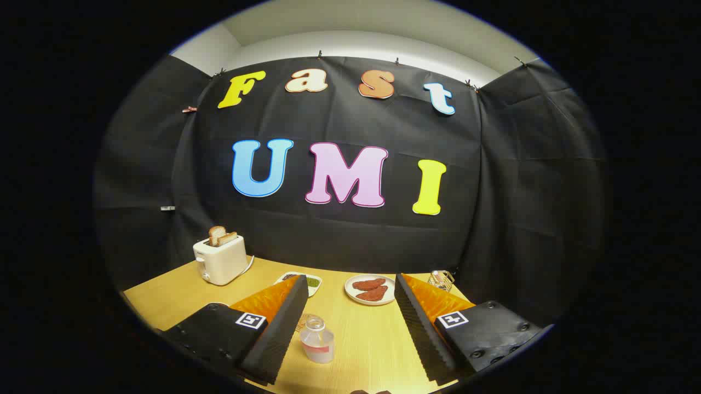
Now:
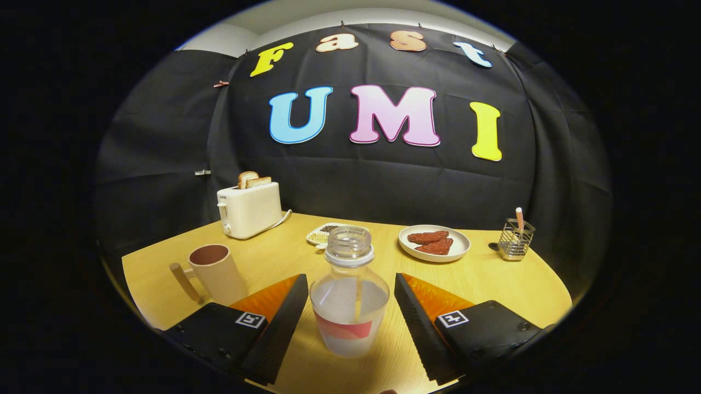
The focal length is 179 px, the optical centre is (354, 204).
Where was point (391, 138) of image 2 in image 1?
[341, 199]
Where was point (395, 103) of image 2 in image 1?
[349, 164]
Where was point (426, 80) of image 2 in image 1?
[382, 136]
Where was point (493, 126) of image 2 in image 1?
[436, 182]
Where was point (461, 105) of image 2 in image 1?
[410, 164]
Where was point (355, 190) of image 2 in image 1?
[308, 242]
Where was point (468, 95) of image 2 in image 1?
[419, 151]
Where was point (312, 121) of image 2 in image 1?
[272, 176]
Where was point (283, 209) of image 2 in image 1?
[248, 256]
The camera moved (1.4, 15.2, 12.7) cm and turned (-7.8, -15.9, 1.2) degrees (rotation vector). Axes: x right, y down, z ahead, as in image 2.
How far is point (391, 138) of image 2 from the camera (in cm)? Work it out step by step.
Match in image 1: (341, 199)
Lens distortion: too large to triangulate
Depth by eye: about 62.3 cm
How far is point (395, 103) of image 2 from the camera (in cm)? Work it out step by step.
Match in image 1: (349, 164)
Lens distortion: too large to triangulate
Depth by eye: about 58.9 cm
